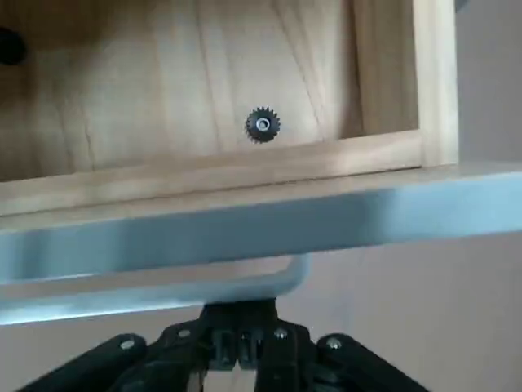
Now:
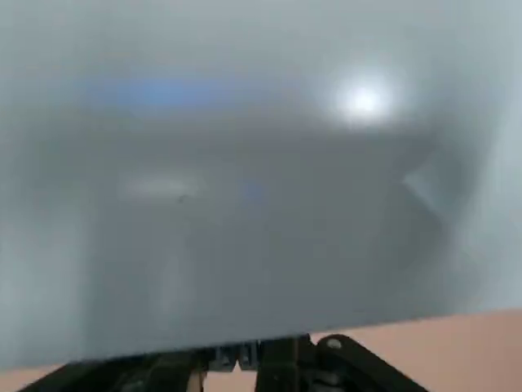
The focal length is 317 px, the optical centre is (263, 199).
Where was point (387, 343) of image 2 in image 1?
[377, 275]
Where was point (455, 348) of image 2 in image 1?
[446, 282]
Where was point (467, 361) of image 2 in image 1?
[457, 296]
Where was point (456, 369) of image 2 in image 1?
[446, 304]
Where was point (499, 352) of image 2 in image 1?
[489, 287]
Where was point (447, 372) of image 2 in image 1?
[436, 307]
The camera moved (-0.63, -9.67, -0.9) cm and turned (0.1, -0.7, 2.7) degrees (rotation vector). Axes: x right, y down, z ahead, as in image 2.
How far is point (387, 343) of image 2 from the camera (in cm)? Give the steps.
Same point in image 1: (377, 275)
Lens distortion: small
With the camera's turn undone = (377, 275) rotated by (-0.1, 0.7, -2.7) degrees = (385, 270)
Parallax in y = 270 - 343 = -73 px
Pixels from centre = 270 - 199 = 71 px
Depth = (focal length * move down - pixels from centre * move ahead) / parallax = (317 * (-9.67) - 71 * (-0.9)) / (-73) = (-3065.39 - (-63.9)) / (-73) = -3001.49 / (-73) = 41.1 cm
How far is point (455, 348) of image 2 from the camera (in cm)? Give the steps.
Same point in image 1: (446, 282)
Lens distortion: small
With the camera's turn undone = (446, 282) rotated by (-0.1, 0.7, -2.7) degrees = (455, 274)
Parallax in y = 274 - 348 = -74 px
Pixels from centre = 274 - 199 = 75 px
Depth = (focal length * move down - pixels from centre * move ahead) / parallax = (317 * (-9.67) - 75 * (-0.9)) / (-74) = (-3065.39 - (-67.5)) / (-74) = -2997.89 / (-74) = 40.5 cm
